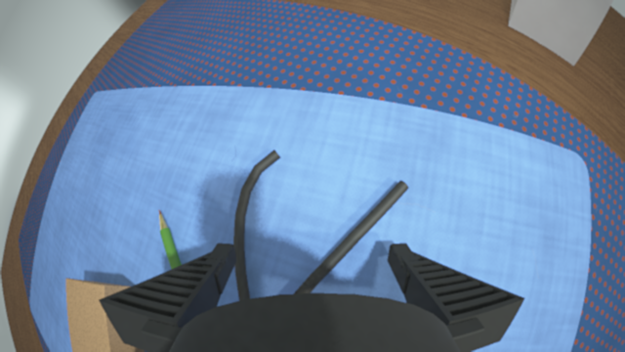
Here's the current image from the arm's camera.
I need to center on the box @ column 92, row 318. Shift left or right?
left
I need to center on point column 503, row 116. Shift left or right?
right
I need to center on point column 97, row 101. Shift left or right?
left
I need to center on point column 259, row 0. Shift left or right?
left
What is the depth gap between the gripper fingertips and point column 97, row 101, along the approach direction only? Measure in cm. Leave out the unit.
19.9
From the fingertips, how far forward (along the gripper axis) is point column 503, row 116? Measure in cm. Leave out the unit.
4.0
